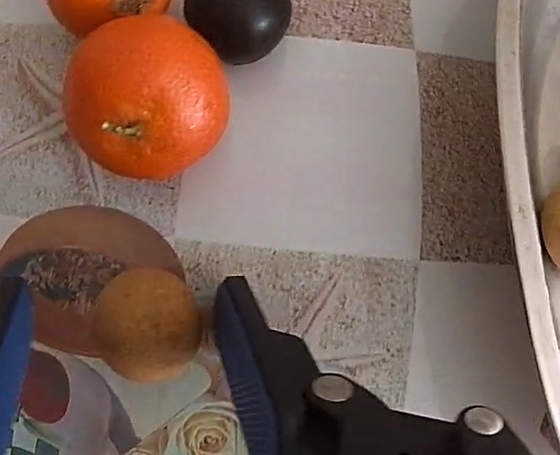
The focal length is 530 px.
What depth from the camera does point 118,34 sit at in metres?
0.11

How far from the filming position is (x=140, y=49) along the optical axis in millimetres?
106

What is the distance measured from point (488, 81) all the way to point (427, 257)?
5.9cm

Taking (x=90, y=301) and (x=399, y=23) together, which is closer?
(x=90, y=301)

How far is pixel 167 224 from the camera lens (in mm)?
135

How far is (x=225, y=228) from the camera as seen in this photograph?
13.7 centimetres

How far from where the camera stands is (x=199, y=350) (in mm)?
130

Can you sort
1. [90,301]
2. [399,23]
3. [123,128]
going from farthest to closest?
[399,23] → [90,301] → [123,128]

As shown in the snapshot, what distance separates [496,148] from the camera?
0.15 metres

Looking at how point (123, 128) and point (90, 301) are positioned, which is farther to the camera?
point (90, 301)

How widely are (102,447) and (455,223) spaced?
4.38 inches

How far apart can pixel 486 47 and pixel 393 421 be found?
12.2cm

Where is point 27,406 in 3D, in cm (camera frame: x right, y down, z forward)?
(-6.3, 5.0, 12.1)

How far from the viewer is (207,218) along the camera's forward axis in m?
0.14

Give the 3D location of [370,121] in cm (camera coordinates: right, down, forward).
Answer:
(2.7, -2.9, 14.5)

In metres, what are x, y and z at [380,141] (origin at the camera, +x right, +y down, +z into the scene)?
(0.029, -0.023, 0.145)

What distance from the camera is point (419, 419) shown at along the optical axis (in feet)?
0.28

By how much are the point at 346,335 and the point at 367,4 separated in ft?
0.32

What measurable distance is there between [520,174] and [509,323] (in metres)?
0.05

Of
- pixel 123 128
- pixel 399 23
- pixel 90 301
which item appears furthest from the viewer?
pixel 399 23

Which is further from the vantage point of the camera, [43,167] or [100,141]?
[43,167]

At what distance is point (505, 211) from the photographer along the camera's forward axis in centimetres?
14.6

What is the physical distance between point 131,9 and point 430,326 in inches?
4.53
